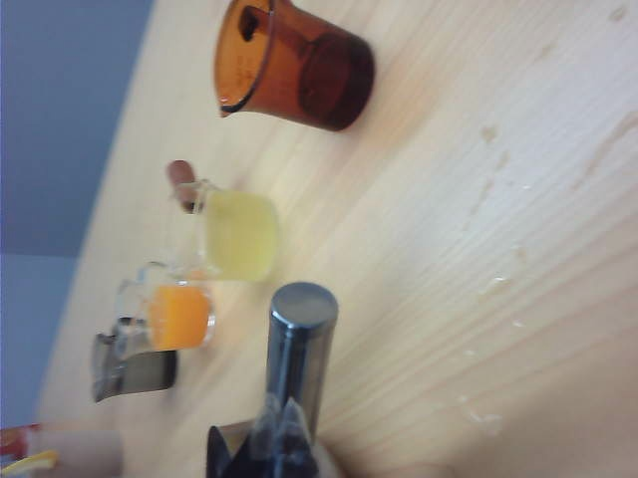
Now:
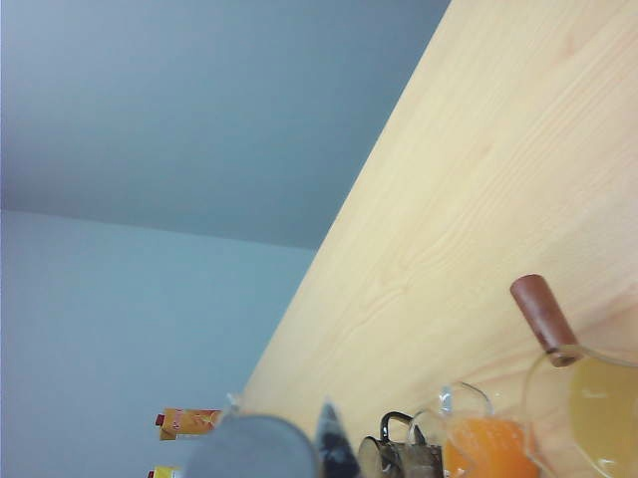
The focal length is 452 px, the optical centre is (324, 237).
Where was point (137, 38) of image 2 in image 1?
out of view
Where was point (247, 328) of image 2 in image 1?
[43, 349]
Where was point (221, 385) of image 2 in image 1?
[14, 416]
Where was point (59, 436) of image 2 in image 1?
out of view
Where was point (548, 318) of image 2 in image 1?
[183, 181]
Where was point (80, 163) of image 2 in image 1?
out of view
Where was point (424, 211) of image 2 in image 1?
[155, 156]
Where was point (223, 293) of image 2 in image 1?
[9, 314]
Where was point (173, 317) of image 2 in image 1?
out of view
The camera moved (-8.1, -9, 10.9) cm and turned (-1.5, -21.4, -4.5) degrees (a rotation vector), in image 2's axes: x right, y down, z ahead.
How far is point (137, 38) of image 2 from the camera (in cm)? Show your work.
Match in image 1: out of view, so can't triangulate
Depth ≈ 162.0 cm
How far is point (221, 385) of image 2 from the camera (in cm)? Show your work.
Match in image 1: (14, 416)
Lens distortion: small
Without the rotation = (14, 416) rotated by (1.5, 21.4, 4.5) degrees = (211, 361)
Parallax in y = 361 - 385 = -24 px
Pixels from centre = 361 - 237 = 124 px
Depth = (focal length · move down - pixels from centre · move ahead) / parallax = (452 · (-9) - 124 · 10.9) / (-24) = (-4068 - 1351.6) / (-24) = -5419.6 / (-24) = 225.8 cm
